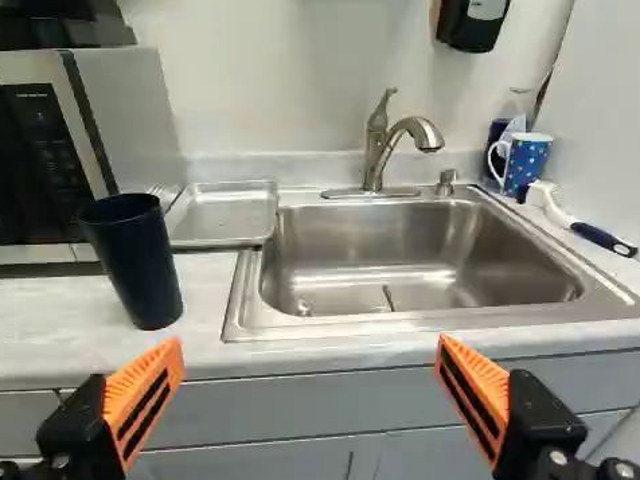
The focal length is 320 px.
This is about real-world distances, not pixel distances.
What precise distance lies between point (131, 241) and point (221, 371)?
19.2 centimetres

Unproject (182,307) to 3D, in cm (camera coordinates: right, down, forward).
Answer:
(-19.9, 9.8, 44.8)

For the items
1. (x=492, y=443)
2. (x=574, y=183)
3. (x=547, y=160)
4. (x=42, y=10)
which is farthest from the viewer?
(x=547, y=160)

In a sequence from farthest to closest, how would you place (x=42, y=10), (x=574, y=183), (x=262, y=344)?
(x=574, y=183) → (x=42, y=10) → (x=262, y=344)

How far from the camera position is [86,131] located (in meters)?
0.420

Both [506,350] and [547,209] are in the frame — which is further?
[547,209]

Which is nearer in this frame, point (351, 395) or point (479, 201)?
point (351, 395)

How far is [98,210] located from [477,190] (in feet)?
2.855

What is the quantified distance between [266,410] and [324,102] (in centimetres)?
72.3

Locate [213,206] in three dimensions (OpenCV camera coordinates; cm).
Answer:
(-26.1, -8.0, 78.3)

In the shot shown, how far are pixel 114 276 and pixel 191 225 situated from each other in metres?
0.321

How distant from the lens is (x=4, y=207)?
0.453 meters

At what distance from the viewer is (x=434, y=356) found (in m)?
0.417

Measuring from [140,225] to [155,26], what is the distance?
0.606 meters

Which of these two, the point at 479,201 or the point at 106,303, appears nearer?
the point at 106,303

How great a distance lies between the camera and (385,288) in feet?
2.781

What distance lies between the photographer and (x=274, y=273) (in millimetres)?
666

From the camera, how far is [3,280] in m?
0.508

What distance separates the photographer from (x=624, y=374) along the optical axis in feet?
1.605

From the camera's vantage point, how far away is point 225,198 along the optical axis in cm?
83.2

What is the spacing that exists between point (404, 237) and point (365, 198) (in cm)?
14.9

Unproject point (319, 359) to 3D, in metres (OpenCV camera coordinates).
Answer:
(-0.001, 0.155, 0.400)

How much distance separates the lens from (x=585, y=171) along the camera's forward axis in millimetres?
707
